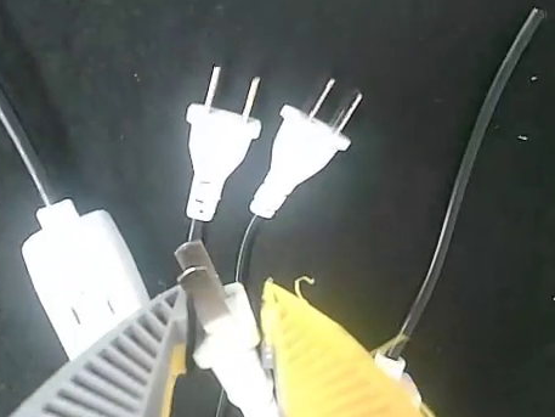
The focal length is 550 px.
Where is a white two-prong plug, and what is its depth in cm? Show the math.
Position in the image: (222, 135)
Edge pixels: (188, 144), (249, 144)
Size in the image = 249 - 188 = 61 px
Physical size ≈ 2.0 cm
Depth = focal length · physical size / size in the image = 550 · 2.0 / 61 = 18.0 cm
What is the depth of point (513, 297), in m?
0.206
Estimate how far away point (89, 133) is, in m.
0.186
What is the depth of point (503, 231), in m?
0.199
